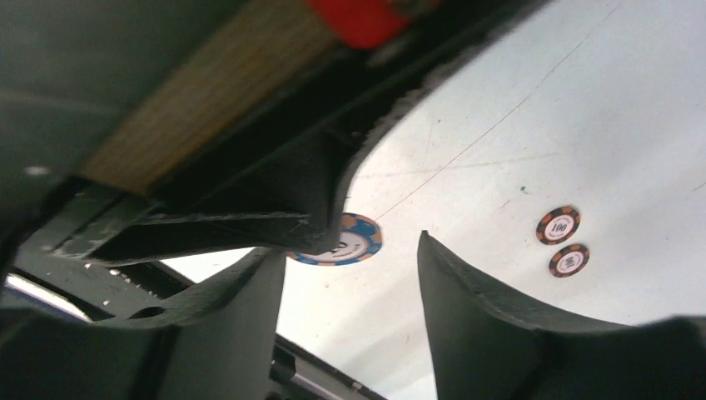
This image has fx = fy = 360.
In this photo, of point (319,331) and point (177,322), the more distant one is point (319,331).
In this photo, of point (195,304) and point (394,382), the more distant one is point (394,382).
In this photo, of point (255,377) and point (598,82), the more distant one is point (598,82).
